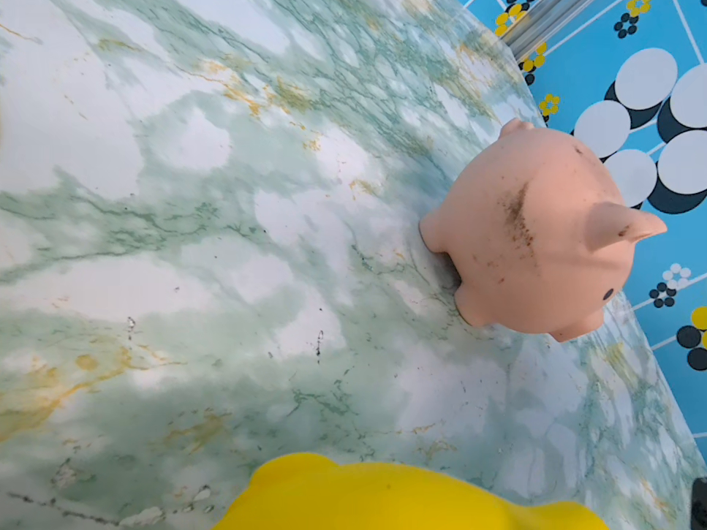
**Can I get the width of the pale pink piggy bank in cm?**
10.7cm

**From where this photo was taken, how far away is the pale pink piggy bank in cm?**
26.0cm

